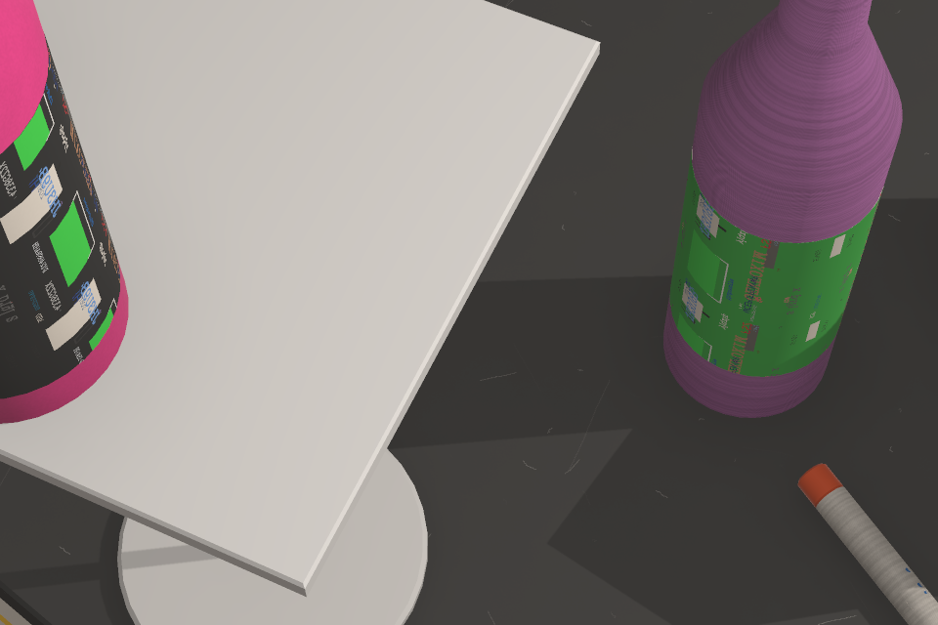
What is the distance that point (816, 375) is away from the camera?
0.86 metres

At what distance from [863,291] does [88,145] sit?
434 mm

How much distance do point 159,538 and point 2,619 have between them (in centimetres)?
73.5

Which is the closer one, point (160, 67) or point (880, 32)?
point (160, 67)

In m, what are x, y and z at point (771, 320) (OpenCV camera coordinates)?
(0.124, 0.003, 0.798)

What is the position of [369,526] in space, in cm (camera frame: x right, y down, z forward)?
(-4.3, 9.3, 84.2)

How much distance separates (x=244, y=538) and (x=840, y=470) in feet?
1.31

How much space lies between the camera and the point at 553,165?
0.94 m

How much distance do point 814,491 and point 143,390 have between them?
38.1 cm

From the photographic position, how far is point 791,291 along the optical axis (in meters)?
0.78

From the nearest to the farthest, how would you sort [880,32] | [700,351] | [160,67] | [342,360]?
[342,360]
[160,67]
[700,351]
[880,32]

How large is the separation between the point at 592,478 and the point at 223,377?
333 mm

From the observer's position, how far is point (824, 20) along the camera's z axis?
2.174ft

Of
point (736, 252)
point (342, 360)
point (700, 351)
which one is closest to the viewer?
point (342, 360)

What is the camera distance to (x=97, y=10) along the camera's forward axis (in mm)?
624

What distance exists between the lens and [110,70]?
0.61 metres

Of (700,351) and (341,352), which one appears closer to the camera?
(341,352)

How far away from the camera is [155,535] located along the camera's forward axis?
2.761 feet

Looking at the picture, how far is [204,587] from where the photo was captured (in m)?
0.83

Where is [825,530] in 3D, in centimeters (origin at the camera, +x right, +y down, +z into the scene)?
(15.5, 9.5, 84.8)

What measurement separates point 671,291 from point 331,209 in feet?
0.97

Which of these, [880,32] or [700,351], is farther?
[880,32]

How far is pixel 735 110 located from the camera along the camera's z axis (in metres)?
0.71
